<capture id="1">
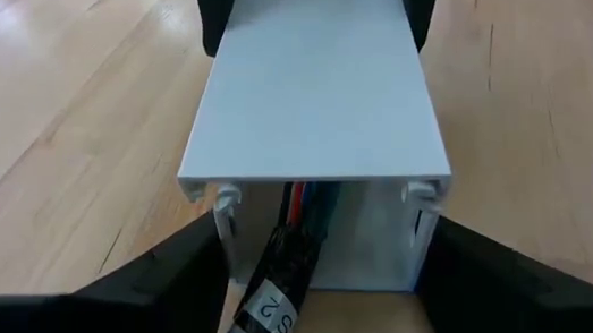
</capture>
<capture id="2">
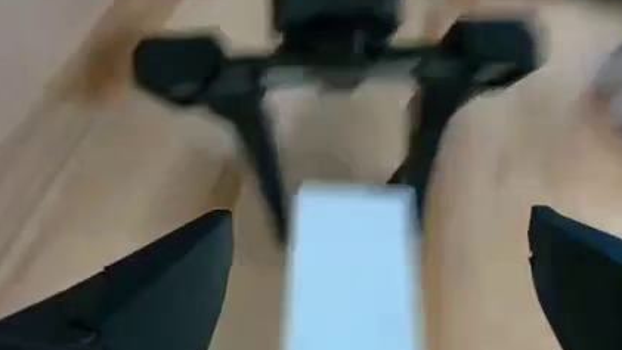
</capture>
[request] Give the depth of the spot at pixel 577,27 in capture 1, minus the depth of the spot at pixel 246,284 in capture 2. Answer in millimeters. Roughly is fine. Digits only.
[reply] -52
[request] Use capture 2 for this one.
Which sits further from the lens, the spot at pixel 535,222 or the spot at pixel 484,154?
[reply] spot at pixel 484,154
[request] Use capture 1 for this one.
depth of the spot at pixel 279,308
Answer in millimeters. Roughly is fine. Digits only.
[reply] 92
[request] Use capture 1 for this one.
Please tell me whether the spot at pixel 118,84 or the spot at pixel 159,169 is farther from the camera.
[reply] spot at pixel 118,84
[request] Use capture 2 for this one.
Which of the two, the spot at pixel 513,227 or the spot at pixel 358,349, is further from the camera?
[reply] spot at pixel 513,227
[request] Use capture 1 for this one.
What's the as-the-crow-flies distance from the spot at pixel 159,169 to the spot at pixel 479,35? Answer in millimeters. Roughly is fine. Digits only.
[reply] 168
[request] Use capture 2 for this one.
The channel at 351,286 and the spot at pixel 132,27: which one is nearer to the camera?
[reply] channel at 351,286
